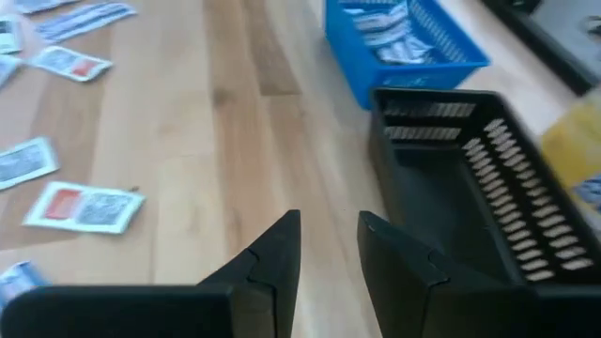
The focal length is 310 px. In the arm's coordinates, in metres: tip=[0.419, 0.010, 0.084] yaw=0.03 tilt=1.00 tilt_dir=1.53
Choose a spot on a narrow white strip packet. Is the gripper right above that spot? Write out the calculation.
Narrow white strip packet: at (69, 64)
Spot straight below the gripper: (300, 293)
Error right in the image ≈ -0.205 m
Error up in the image ≈ 0.181 m
Image right, in the arm's axes = (cos(yaw), sin(yaw)) = (cos(0.03), sin(0.03)) = (1.000, 0.030)
Image up, in the arm's axes = (-sin(yaw), cos(yaw)) = (-0.030, 1.000)
Move = error right × image right + error up × image up = -0.205 × (1.000, 0.030) + 0.181 × (-0.030, 1.000) = (-0.210, 0.175) m
New position = tip + move = (0.419, 0.010) + (-0.210, 0.175) = (0.209, 0.185) m
Length of the move = √((-0.210)² + 0.175²) = 0.273 m
Lined up (within 0.02 m)? 0.273 ≥ 0.02, so no
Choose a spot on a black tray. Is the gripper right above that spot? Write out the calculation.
Black tray: at (476, 198)
Spot straight below the gripper: (300, 293)
Error right in the image ≈ 0.138 m
Error up in the image ≈ 0.075 m
Image right, in the arm's axes = (cos(yaw), sin(yaw)) = (cos(0.03), sin(0.03)) = (1.000, 0.030)
Image up, in the arm's axes = (-sin(yaw), cos(yaw)) = (-0.030, 1.000)
Move = error right × image right + error up × image up = 0.138 × (1.000, 0.030) + 0.075 × (-0.030, 1.000) = (0.136, 0.079) m
New position = tip + move = (0.419, 0.010) + (0.136, 0.079) = (0.555, 0.089) m
Length of the move = √(0.136² + 0.079²) = 0.157 m
Lined up (within 0.02 m)? 0.157 ≥ 0.02, so no
